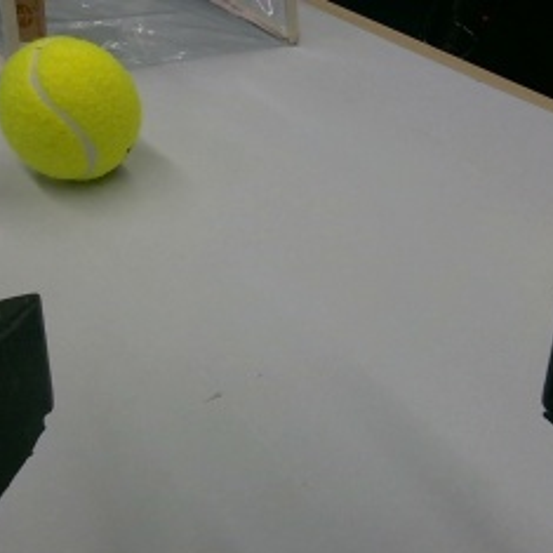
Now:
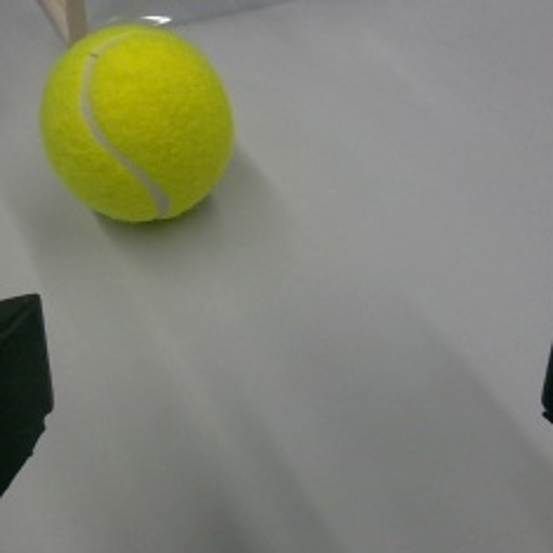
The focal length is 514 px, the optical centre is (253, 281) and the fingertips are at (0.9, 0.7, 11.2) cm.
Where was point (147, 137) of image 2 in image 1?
[79, 98]
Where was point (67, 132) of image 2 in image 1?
[19, 98]
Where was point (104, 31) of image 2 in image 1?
[45, 38]
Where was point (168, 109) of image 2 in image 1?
[93, 80]
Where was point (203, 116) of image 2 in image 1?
[119, 90]
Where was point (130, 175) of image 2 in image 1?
[67, 126]
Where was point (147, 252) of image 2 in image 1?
[80, 203]
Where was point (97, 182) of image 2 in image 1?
[42, 133]
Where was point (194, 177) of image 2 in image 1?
[114, 133]
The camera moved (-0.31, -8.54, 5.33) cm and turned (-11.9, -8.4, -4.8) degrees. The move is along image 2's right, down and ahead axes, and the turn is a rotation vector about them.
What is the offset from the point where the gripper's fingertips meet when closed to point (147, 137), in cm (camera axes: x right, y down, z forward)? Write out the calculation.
In image 1: (79, 98)
Lens distortion: small
Without the rotation = (79, 98) rotated by (11.9, 8.4, 4.8) degrees = (168, -36)
Shift in y = -36 - 137 = -173 px
Pixels from centre = -36 - 281 = -317 px
Depth = (focal length * move down - pixels from centre * move ahead) / shift = (514 * (-8.54) - (-317) * 5.33) / (-173) = (-4389.56 - (-1689.61)) / (-173) = -2699.95 / (-173) = 15.6 cm
Right of the camera = (x - centre x) * depth / focal length = (147 - 253) * 15.6 / 514 = -3.2 cm
Down from the camera = (y - centre y) * depth / focal length = (137 - 281) * 15.6 / 514 = -4.4 cm
From the fingertips = (right, down, depth) - fingertips = (-3.2, -4.4, 15.6) - (0.9, 0.7, 11.2) = (-4.1, -5.1, 4.4) cm
Would closing now pinch that exact spot? no
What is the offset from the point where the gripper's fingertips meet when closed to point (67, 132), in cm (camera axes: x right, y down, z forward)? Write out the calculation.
In image 1: (19, 98)
Lens distortion: small
Without the rotation = (19, 98) rotated by (11.9, 8.4, 4.8) degrees = (107, -37)
Shift in y = -37 - 132 = -169 px
Pixels from centre = -37 - 281 = -318 px
Depth = (focal length * move down - pixels from centre * move ahead) / shift = (514 * (-8.54) - (-318) * 5.33) / (-169) = (-4389.56 - (-1694.94)) / (-169) = -2694.62 / (-169) = 15.9 cm
Right of the camera = (x - centre x) * depth / focal length = (67 - 253) * 15.9 / 514 = -5.8 cm
Down from the camera = (y - centre y) * depth / focal length = (132 - 281) * 15.9 / 514 = -4.6 cm
From the fingertips = (right, down, depth) - fingertips = (-5.8, -4.6, 15.9) - (0.9, 0.7, 11.2) = (-6.7, -5.3, 4.7) cm
Would closing now pinch that exact spot? no
